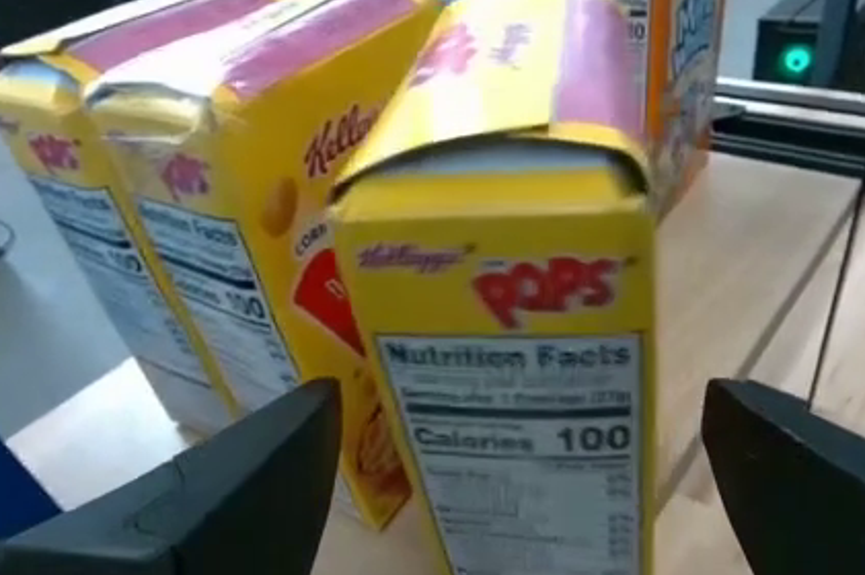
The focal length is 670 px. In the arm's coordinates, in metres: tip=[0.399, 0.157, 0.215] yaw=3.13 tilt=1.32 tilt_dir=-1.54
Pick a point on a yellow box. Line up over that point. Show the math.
Yellow box: at (44, 70)
Going straight down, the gripper lands at: (532, 411)
Error right in the image: about -0.095 m
Error up in the image: about 0.064 m
Image right, in the arm's axes = (cos(yaw), sin(yaw)) = (cos(3.13), sin(3.13)) = (-1.000, 0.012)
Image up, in the arm's axes = (-sin(yaw), cos(yaw)) = (-0.012, -1.000)
Move = error right * image right + error up * image up = -0.095 * (-1.000, 0.012) + 0.064 * (-0.012, -1.000) = (0.094, -0.065) m
Target = tip + move = (0.399, 0.157) + (0.094, -0.065) = (0.493, 0.092) m
Length of the move = sqrt(0.094^2 + (-0.065)^2) = 0.114 m
Lined up before moving (within 0.02 m)? 0.114 >= 0.02, so no
